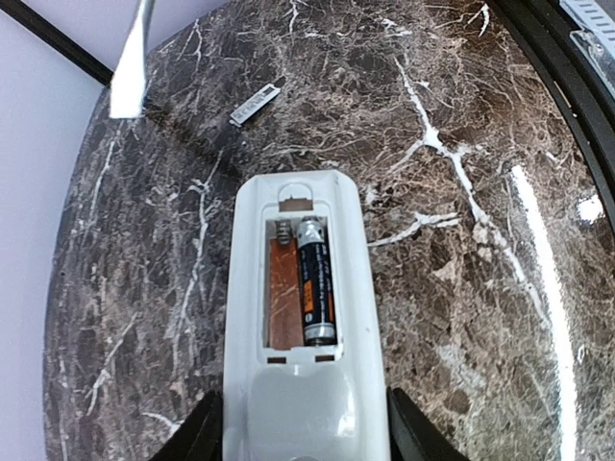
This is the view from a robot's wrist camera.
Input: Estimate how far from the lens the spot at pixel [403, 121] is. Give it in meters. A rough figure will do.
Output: 0.25 m
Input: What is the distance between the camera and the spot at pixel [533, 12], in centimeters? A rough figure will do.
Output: 22 cm
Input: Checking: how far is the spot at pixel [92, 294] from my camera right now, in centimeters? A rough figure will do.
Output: 37 cm
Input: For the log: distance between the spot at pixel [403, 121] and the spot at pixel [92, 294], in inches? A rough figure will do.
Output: 16 in
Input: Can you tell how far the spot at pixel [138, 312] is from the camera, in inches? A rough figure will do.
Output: 12 in
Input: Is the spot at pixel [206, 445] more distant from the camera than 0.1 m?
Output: no
